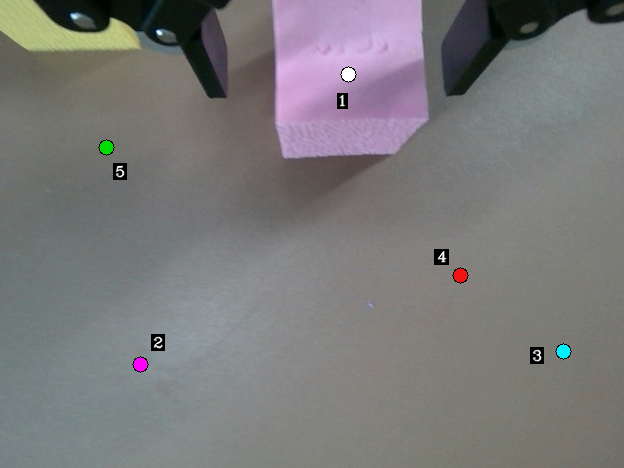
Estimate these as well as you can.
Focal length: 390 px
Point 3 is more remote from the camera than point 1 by 60 millimeters.
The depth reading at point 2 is 202 millimeters.
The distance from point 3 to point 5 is 269 millimeters.
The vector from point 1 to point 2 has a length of 175 millimeters.
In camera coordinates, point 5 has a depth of 205 millimeters.
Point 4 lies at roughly 209 millimeters from the camera.
